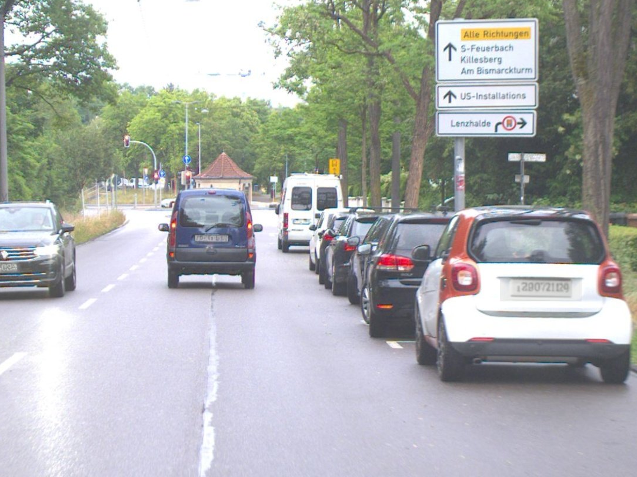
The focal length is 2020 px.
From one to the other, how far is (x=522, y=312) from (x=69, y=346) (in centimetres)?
567

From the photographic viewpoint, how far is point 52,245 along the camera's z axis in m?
33.6

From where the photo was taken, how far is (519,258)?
17.4 metres

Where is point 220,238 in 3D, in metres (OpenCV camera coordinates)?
(-1.73, 0.01, 35.73)

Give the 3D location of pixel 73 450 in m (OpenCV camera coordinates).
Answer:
(-1.50, 1.29, 12.31)

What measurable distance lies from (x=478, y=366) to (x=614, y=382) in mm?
1218

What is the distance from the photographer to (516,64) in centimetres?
3918

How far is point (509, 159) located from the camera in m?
61.4

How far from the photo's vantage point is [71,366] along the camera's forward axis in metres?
18.5

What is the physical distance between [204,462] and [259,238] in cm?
2425

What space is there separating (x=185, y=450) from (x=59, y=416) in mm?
2428

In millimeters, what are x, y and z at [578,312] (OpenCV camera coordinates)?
(2232, 636, 17446)

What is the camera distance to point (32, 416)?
47.9 ft

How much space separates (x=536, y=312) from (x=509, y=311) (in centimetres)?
23

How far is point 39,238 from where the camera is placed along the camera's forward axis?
3359 centimetres

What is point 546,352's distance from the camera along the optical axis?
17309 mm

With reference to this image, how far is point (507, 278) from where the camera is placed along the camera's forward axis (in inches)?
685

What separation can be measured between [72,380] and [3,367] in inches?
56.2

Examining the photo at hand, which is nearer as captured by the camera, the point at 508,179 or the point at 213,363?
the point at 213,363
